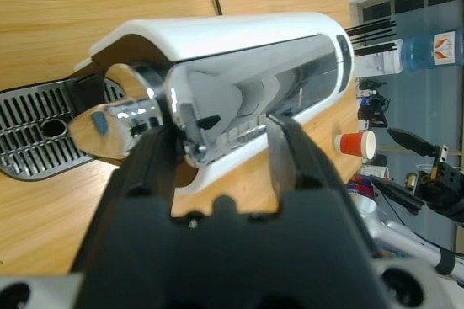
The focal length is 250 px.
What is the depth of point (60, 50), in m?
0.258
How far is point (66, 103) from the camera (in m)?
0.241
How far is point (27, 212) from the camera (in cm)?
24.7
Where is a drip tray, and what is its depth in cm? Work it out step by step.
Position in the image: (24, 120)
Edges: (16, 88), (47, 177)
Span in pixels = sqrt((47 - 16)^2 + (177 - 88)^2) = 94 px
True span ≈ 8.3 cm
Distance from the camera = focal length * true span / span in pixels = 250 * 8.3 / 94 = 22.1 cm
